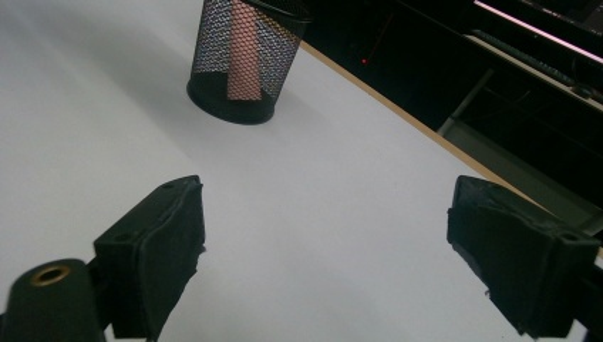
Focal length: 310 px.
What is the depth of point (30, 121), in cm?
18.6
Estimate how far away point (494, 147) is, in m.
1.558
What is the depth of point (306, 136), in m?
0.301
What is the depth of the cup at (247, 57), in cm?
24.8
